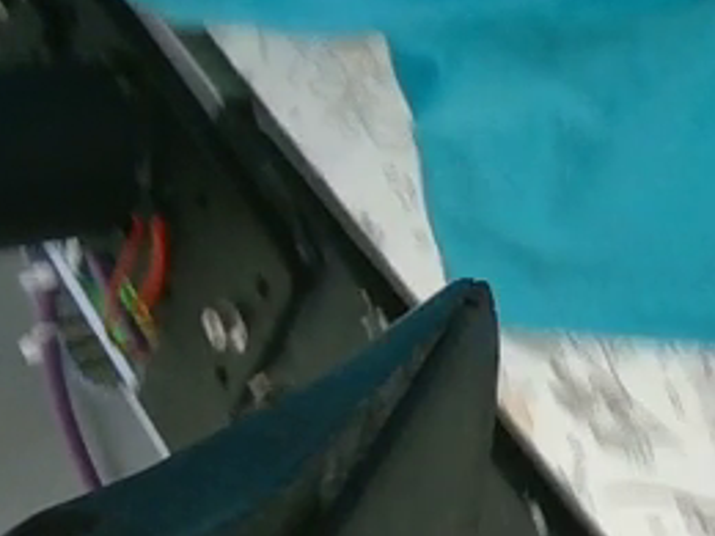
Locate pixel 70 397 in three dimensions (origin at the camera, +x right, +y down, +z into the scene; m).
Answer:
(-0.106, 0.049, 0.514)

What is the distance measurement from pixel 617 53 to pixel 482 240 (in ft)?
0.211

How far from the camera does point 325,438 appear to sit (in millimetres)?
99

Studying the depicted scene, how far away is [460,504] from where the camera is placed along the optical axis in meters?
0.128

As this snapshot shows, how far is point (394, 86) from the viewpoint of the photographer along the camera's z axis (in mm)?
344

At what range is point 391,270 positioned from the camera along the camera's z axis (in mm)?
362

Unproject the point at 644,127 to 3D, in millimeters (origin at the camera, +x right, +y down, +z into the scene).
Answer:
(65, -32, 269)

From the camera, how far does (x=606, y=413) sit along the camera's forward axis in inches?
11.72

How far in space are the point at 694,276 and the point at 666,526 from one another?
0.213 ft

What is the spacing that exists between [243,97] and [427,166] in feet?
0.370

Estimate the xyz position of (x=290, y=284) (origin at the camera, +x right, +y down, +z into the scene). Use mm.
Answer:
(-18, 5, 380)

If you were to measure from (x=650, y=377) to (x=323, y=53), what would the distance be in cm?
14.7

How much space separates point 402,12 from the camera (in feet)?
0.939

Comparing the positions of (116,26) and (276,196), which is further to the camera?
(116,26)

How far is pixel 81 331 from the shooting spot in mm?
501

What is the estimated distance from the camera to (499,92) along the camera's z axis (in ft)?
0.958

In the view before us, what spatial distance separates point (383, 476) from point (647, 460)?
0.204 metres

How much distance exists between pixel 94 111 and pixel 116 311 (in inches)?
3.40

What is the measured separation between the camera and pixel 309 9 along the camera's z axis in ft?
0.999
